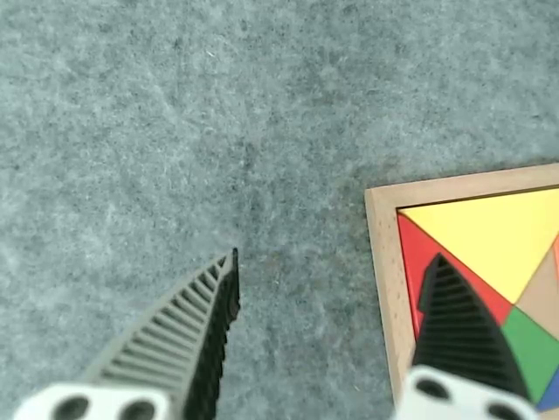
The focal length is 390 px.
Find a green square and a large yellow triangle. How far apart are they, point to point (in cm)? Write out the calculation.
Green square: pixel (534, 349), depth ≈ 17.9 cm
Large yellow triangle: pixel (501, 236), depth ≈ 17.9 cm
Offset in the image plane ≈ 5.3 cm
Depth offset = 17.9 - 17.9 = 0.0 cm
Distance = √(offset in the image plane² + depth offset²) = √(5.3² + 0.0²) = 5.3 cm
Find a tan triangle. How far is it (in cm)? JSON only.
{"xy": [538, 302], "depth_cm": 18.1}
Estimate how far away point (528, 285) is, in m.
0.180
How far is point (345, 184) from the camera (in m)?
0.176
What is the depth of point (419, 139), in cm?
18.5
